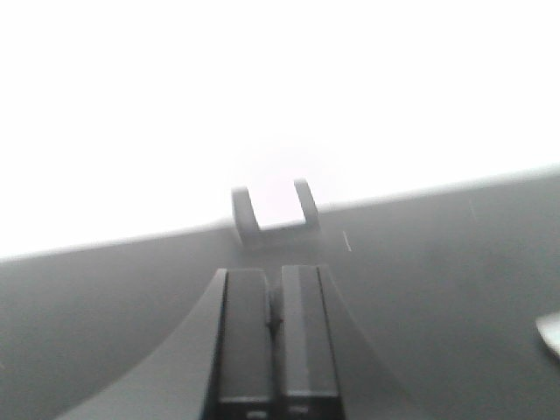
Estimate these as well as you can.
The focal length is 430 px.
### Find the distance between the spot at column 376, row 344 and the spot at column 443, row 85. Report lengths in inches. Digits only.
21.7

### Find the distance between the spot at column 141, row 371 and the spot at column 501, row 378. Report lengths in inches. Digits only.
19.0

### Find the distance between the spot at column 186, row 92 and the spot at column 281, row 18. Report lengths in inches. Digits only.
7.9

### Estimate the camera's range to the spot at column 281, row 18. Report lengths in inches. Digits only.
28.5

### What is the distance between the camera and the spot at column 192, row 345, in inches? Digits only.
3.3

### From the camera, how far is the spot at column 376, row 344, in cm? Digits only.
50.1

